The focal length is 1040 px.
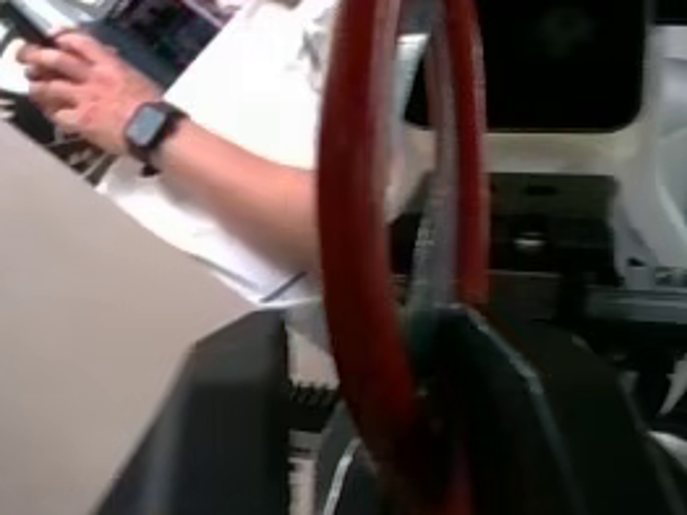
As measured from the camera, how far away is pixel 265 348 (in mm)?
80

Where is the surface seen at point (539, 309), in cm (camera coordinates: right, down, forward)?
(3.6, 1.0, 19.5)

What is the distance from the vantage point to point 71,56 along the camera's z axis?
928mm

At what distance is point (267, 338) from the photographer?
0.267ft

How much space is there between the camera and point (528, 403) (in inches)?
2.93

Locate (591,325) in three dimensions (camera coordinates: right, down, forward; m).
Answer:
(0.045, 0.012, 0.194)

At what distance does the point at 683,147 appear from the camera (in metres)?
0.24

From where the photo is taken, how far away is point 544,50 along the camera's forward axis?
0.17 m

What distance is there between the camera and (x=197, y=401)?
0.07 meters

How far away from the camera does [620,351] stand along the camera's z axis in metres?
0.20

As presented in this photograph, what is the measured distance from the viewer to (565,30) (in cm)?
16.5

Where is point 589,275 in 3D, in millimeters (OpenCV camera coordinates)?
(45, 3, 194)
